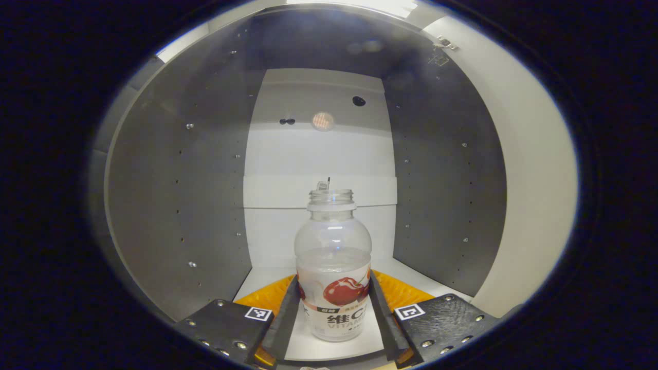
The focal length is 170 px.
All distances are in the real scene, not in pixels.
Q: Now find how far point 239,272 is from point 210,186.
A: Around 0.193 m.
Q: Is it point 197,209 or point 210,186 that's farther from the camera?
A: Point 210,186.
Q: For this image, is point 298,181 less than 0.2 m away from the camera? (yes/no)
A: No.
Q: Report the depth value at point 220,229.
A: Around 0.202 m.
Q: depth check: point 395,295 vs point 239,272, which is farther
A: Point 239,272.
Q: If I drew a straight line from point 197,209 to point 220,229, how long would it be?
A: Around 0.071 m.
